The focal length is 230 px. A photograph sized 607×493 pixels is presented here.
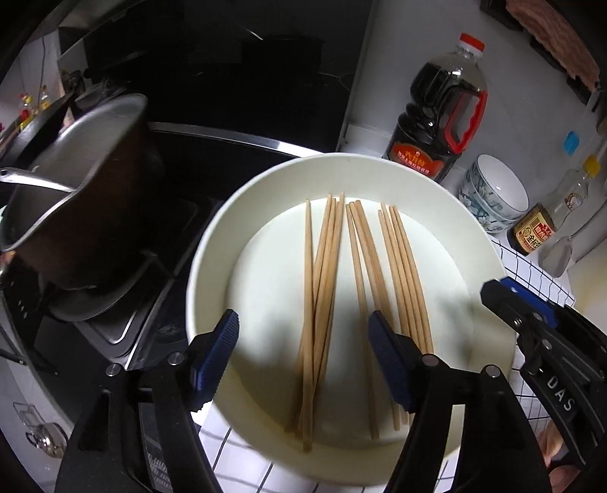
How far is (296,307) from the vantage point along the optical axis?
0.648 feet

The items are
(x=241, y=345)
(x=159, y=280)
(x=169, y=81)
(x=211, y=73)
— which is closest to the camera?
(x=241, y=345)

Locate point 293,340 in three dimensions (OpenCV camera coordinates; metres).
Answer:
(-0.008, 0.072, 0.182)

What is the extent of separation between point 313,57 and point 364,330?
31.2 cm

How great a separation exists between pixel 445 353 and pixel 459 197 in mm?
253

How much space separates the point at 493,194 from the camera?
23.4 cm

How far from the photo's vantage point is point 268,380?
16.3cm

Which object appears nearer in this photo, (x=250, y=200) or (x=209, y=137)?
(x=250, y=200)

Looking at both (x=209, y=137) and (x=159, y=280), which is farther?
(x=209, y=137)

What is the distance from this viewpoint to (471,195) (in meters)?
0.273

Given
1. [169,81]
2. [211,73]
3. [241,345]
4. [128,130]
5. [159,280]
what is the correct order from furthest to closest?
[169,81]
[211,73]
[159,280]
[241,345]
[128,130]

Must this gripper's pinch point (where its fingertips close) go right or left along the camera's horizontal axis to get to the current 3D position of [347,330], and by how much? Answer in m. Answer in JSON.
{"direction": "right", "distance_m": 0.038}

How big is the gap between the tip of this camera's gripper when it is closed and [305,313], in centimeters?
6.3

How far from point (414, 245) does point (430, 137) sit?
13.9 centimetres

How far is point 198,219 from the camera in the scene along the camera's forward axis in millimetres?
256

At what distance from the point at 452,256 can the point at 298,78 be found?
29.9cm

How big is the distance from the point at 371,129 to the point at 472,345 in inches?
13.98

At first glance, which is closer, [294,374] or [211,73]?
[294,374]

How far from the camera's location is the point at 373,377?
17.3cm

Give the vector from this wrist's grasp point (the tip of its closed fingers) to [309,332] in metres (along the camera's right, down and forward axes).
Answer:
(0.005, 0.030, 0.052)

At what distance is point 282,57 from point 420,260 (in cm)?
30.5

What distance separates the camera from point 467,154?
12.01 inches

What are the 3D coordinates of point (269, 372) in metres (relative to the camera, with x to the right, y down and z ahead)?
(-0.027, 0.094, 0.167)

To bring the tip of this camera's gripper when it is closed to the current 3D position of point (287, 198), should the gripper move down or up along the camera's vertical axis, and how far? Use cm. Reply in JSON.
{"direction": "up", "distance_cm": 9.2}

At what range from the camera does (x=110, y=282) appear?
0.157 meters

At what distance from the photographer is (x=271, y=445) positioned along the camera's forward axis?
0.105 metres

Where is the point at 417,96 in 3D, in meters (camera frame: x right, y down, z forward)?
(0.135, -0.187, 0.204)
